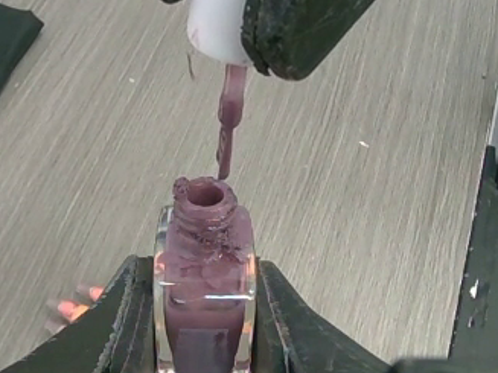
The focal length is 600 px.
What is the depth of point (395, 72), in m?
0.517
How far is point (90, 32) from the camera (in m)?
0.505
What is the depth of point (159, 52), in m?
0.502
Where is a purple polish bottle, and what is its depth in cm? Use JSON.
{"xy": [206, 241], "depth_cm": 11.8}
